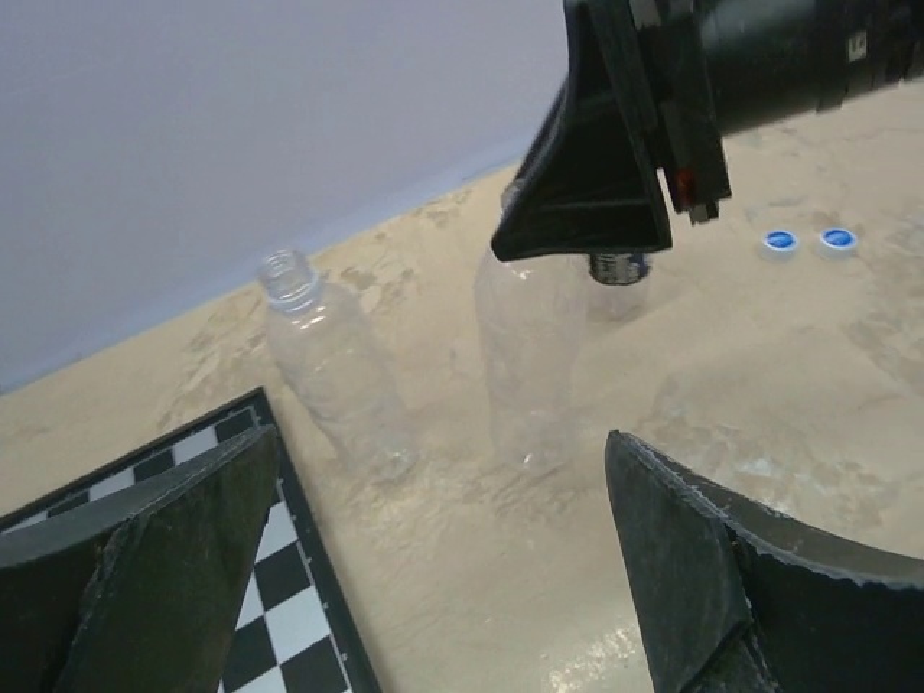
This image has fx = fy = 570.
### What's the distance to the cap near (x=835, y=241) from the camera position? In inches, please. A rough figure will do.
21

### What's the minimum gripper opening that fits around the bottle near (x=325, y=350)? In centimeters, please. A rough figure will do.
6

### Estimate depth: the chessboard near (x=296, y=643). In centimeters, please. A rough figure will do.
35

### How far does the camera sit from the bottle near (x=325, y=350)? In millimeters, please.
328

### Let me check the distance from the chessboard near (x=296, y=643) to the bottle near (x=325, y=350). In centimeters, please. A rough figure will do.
19

